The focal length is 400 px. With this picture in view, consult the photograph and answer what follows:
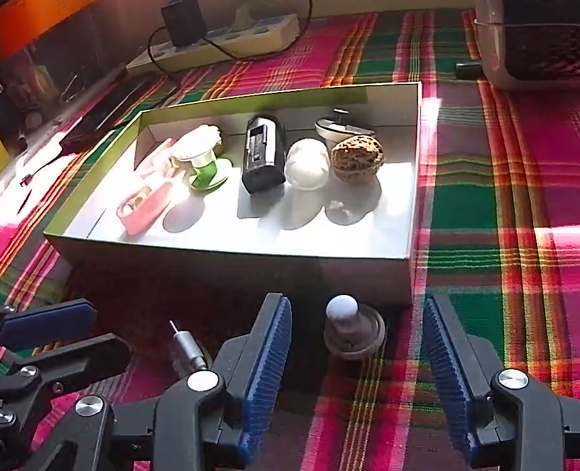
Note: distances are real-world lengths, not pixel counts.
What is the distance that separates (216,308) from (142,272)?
0.184ft

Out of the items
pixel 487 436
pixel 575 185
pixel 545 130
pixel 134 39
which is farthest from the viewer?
pixel 134 39

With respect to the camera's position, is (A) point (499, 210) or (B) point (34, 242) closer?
(A) point (499, 210)

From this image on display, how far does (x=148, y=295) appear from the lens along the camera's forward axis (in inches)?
8.86

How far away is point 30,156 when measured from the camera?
1.570ft

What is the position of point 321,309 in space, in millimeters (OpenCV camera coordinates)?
(14, 36, 188)

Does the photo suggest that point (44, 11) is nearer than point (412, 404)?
No

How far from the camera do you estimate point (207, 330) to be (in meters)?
0.198

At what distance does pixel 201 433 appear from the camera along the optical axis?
0.235ft

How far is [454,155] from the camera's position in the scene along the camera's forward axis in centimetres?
23.5

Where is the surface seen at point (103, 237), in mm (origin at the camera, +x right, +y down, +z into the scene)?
(-142, 3, 275)

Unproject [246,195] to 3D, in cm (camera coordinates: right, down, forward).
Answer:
(-2.9, -2.6, 26.0)

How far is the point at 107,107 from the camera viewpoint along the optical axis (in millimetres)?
446

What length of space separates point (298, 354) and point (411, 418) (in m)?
0.059

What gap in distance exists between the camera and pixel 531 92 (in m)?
0.261

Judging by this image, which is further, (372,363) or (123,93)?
(123,93)

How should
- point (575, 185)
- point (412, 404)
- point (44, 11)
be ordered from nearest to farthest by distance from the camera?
1. point (412, 404)
2. point (575, 185)
3. point (44, 11)

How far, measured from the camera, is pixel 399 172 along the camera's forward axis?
23.5 cm

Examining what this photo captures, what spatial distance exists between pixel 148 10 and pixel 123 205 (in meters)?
0.482

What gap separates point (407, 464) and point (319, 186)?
167mm

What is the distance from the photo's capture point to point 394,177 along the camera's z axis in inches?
9.19

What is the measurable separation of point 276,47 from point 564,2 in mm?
328

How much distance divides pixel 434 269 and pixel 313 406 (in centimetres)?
8.8
